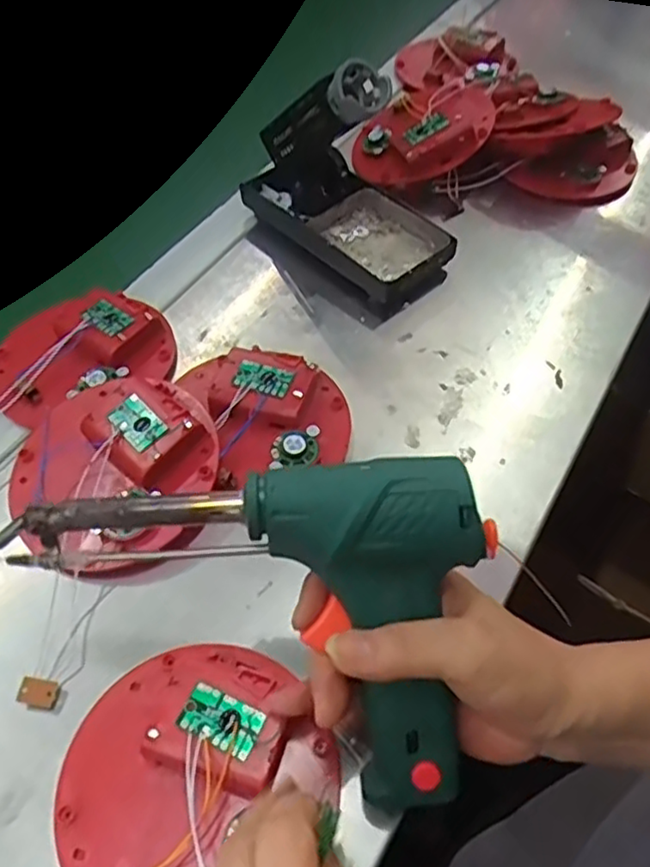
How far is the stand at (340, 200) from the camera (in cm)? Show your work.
Opposite edges: (288, 105), (442, 281)
Actual size ≈ 17.1 cm
Apparent size = √((442 - 288)² + (281 - 105)²) = 234 px
Focal length ≈ 680 px
Distance = focal length × actual size / apparent size = 680 × 17.1 / 234 = 49.7 cm
